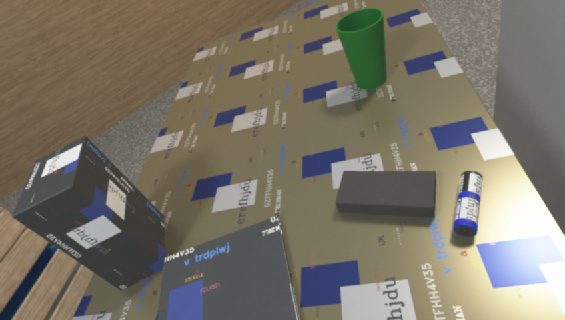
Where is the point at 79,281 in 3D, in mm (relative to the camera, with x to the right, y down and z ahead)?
(-872, 523, 1491)

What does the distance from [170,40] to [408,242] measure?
8.903 feet

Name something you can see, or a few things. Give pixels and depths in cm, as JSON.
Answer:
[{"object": "battery", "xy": [468, 204], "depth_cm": 34.3}, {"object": "cup", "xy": [364, 46], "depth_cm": 50.4}, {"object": "box", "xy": [93, 214], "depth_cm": 36.8}]

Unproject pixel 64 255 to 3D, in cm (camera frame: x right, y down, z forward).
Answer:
(-92.4, 40.3, 147.4)

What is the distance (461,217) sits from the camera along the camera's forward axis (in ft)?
1.108

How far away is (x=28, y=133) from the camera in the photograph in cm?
240.5

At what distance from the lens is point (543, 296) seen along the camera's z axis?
0.941ft

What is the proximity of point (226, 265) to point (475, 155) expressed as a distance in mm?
319

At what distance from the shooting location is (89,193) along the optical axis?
364 mm

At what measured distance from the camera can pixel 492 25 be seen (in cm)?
189.2

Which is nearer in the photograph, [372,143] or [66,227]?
[66,227]

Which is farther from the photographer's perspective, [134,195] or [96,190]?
[134,195]

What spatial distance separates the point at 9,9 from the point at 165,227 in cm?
238.3

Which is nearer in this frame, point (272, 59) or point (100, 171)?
point (100, 171)

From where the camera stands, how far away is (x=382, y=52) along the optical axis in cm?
52.2

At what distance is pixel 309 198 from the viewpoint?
0.448 metres

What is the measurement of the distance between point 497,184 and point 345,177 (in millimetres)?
162

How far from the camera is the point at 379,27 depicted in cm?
49.2
